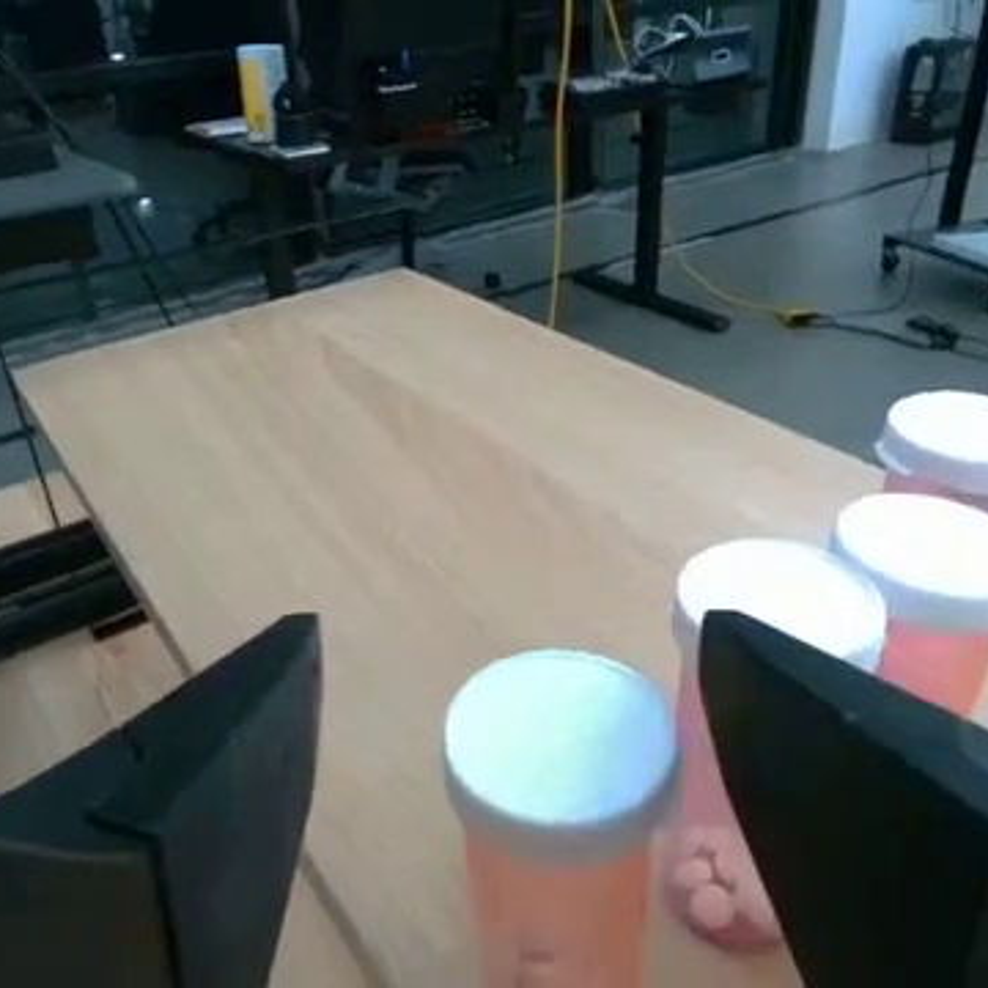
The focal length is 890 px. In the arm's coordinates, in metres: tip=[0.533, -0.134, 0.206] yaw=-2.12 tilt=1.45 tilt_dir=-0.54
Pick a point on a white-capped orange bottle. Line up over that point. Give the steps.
White-capped orange bottle: at (558, 800)
Spot straight below the gripper: (526, 657)
Error right in the picture ≈ 0.001 m
Error up in the picture ≈ -0.019 m
Picture right, in the arm's axes = (cos(yaw), sin(yaw)) = (cos(-2.12), sin(-2.12)) = (-0.522, -0.853)
Picture up, in the arm's axes = (-sin(yaw), cos(yaw)) = (0.853, -0.522)
Move = error right × picture right + error up × picture up = 0.001 × (-0.522, -0.853) + (-0.019) × (0.853, -0.522) = (-0.017, 0.009) m
Target = tip + move = (0.533, -0.134) + (-0.017, 0.009) = (0.516, -0.125) m
Length of the move = √((-0.017)² + 0.009²) = 0.019 m
Lined up before the move (within 0.02 m)? 0.019 < 0.02, so yes
